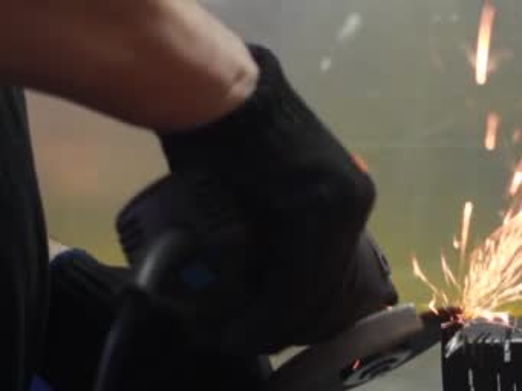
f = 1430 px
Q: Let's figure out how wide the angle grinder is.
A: 11.3 cm
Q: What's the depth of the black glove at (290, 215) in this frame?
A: 84.7 cm
